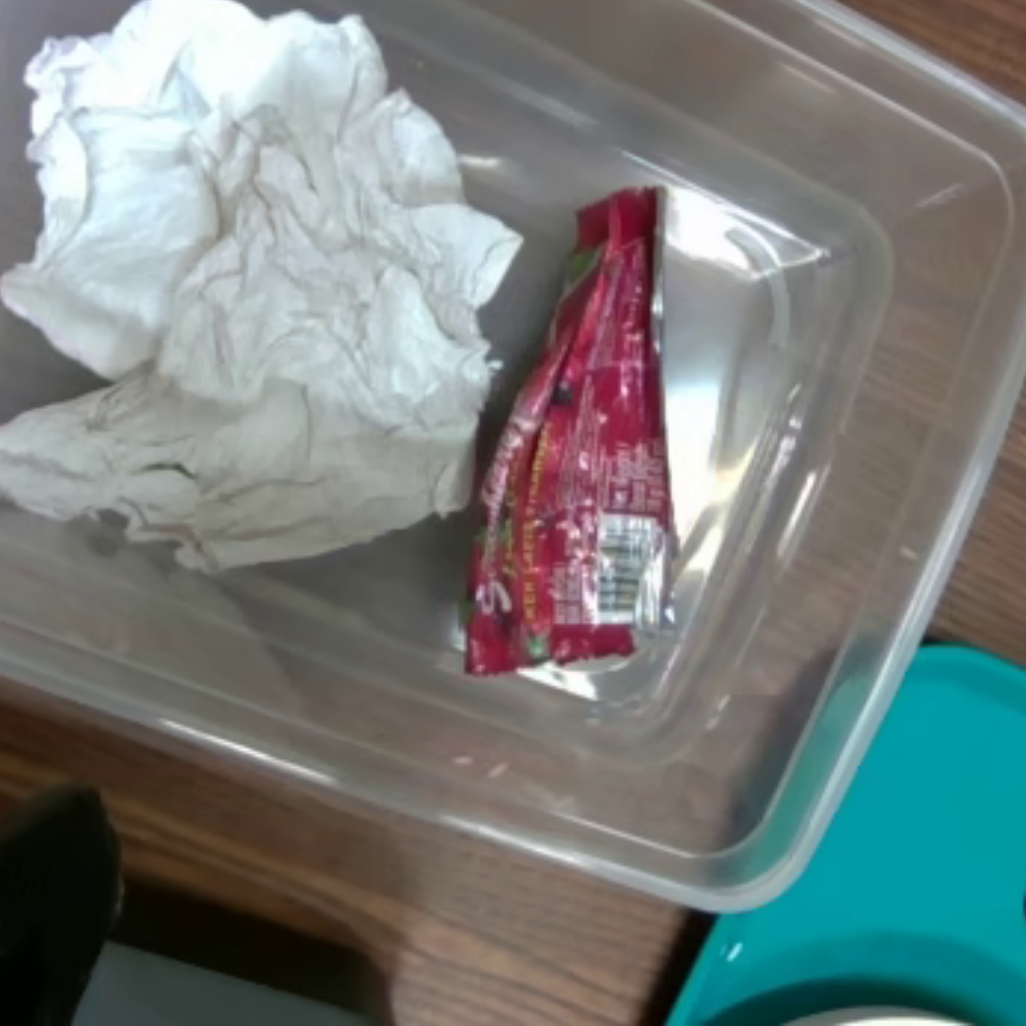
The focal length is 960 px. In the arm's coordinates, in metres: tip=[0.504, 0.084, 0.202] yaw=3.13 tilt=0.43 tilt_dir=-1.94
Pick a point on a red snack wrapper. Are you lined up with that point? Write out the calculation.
Red snack wrapper: at (569, 569)
Spot straight below the gripper: (472, 588)
Offset right in the picture ≈ 0.028 m
Offset up in the picture ≈ 0.004 m
Picture right, in the arm's axes = (cos(yaw), sin(yaw)) = (cos(3.13), sin(3.13)) = (-1.000, 0.012)
Picture up, in the arm's axes = (-sin(yaw), cos(yaw)) = (-0.012, -1.000)
Move = offset right * picture right + offset up * picture up = 0.028 * (-1.000, 0.012) + 0.004 * (-0.012, -1.000) = (-0.028, -0.004) m
Goal = tip + move = (0.504, 0.084) + (-0.028, -0.004) = (0.476, 0.080) m
Length of the move = sqrt((-0.028)^2 + (-0.004)^2) = 0.028 m
Lined up (within 0.02 m)? 0.028 >= 0.02, so no
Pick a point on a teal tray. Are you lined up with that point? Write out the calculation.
Teal tray: at (891, 926)
Spot straight below the gripper: (472, 588)
Offset right in the picture ≈ 0.145 m
Offset up in the picture ≈ -0.122 m
Picture right, in the arm's axes = (cos(yaw), sin(yaw)) = (cos(3.13), sin(3.13)) = (-1.000, 0.012)
Picture up, in the arm's axes = (-sin(yaw), cos(yaw)) = (-0.012, -1.000)
Move = offset right * picture right + offset up * picture up = 0.145 * (-1.000, 0.012) + (-0.122) * (-0.012, -1.000) = (-0.144, 0.124) m
Goal = tip + move = (0.504, 0.084) + (-0.144, 0.124) = (0.360, 0.208) m
Length of the move = sqrt((-0.144)^2 + 0.124^2) = 0.190 m
Lined up (within 0.02 m)? 0.190 >= 0.02, so no
